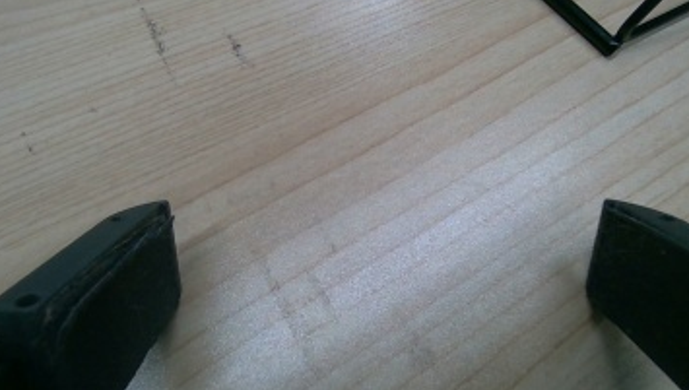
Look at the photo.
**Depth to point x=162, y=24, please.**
It's roughly 13.4 cm from the lens.

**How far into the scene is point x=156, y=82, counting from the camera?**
12.4 cm, roughly.

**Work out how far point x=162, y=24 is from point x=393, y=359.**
12.2 cm

